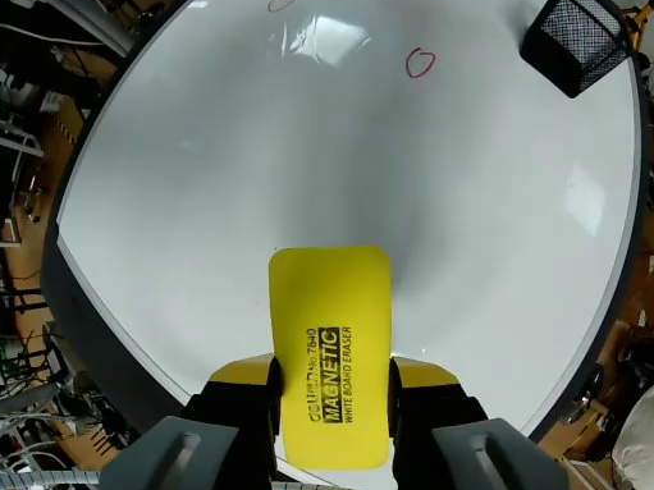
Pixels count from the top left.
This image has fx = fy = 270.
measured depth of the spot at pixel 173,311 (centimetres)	19.6
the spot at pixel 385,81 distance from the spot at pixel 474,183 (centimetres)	10.1
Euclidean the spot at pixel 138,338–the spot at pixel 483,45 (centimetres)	42.1
